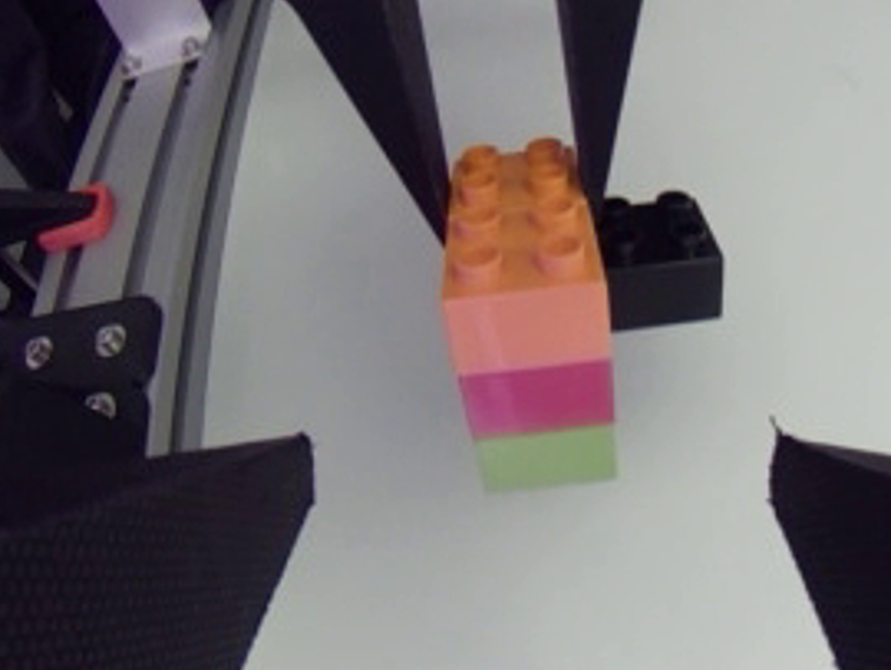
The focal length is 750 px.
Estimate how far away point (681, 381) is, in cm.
27.2
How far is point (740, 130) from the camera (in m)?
0.339
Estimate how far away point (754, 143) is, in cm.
33.4
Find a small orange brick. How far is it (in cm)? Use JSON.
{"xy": [526, 298], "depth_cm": 13.9}
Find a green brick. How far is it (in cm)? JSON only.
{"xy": [539, 460], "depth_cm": 16.0}
